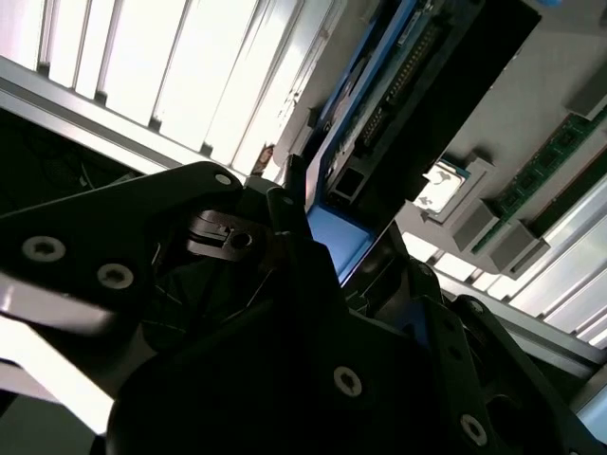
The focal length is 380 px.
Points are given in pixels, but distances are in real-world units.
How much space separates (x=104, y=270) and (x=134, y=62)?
22.5cm

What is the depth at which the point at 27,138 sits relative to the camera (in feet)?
3.758

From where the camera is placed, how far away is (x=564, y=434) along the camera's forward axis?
3.23 inches

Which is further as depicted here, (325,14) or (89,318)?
(325,14)

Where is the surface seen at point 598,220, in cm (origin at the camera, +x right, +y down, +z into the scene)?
(22.4, -0.4, 28.0)

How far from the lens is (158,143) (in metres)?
0.272

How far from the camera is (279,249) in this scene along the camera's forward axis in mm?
98

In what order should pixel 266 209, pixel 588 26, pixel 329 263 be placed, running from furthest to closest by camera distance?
1. pixel 588 26
2. pixel 266 209
3. pixel 329 263

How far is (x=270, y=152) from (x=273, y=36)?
0.250 ft

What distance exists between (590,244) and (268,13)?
11.48 inches

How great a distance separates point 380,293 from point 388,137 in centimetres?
5.4

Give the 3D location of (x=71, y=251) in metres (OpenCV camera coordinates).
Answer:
(-0.041, 0.005, 0.066)

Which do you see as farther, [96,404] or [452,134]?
[452,134]

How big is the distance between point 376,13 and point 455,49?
0.449ft

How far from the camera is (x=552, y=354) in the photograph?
0.352 metres

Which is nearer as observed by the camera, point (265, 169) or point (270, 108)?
point (270, 108)

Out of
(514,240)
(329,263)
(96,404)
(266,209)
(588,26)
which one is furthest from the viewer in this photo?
(514,240)

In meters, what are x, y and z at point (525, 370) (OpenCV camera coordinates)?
(0.059, 0.038, 0.098)

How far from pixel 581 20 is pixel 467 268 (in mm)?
182

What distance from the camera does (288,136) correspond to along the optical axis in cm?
25.7

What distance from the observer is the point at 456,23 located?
3.49 inches

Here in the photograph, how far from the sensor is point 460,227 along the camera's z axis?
277 millimetres

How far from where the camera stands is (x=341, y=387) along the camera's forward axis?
0.063 meters
